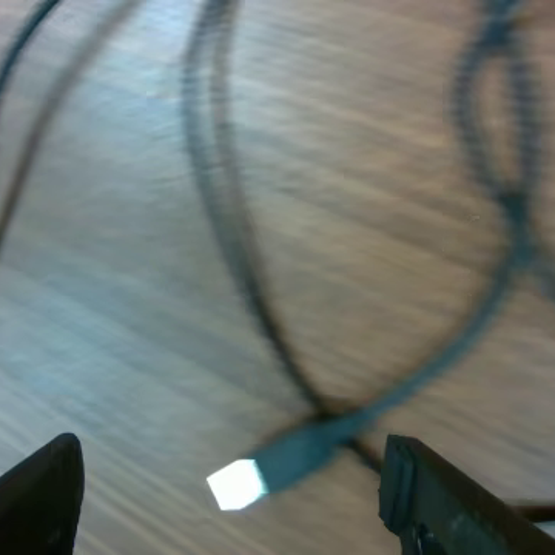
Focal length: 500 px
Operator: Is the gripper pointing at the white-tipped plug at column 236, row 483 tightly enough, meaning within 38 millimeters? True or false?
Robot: false
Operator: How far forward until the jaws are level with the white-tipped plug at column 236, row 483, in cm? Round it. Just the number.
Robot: 5
